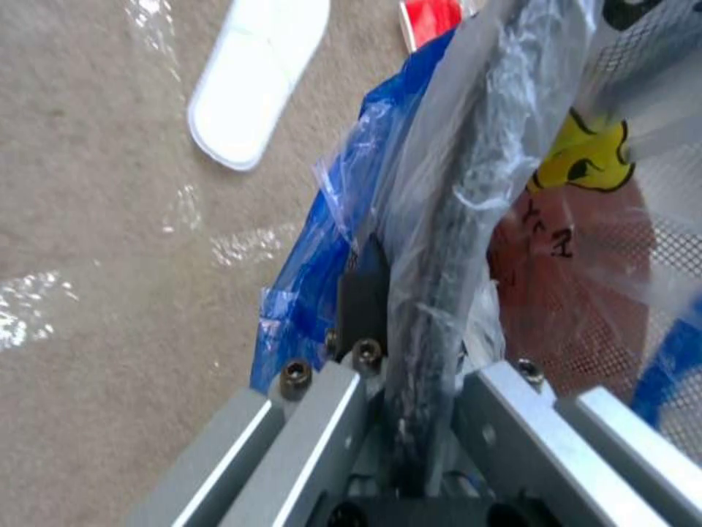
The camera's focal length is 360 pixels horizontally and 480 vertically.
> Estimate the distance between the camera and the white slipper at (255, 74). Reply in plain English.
The white slipper at (255, 74) sits about 42.1 cm away.
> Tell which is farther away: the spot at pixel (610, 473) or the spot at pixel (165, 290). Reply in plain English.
The spot at pixel (165, 290) is deeper.
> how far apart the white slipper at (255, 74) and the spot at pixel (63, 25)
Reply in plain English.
~18.0 cm
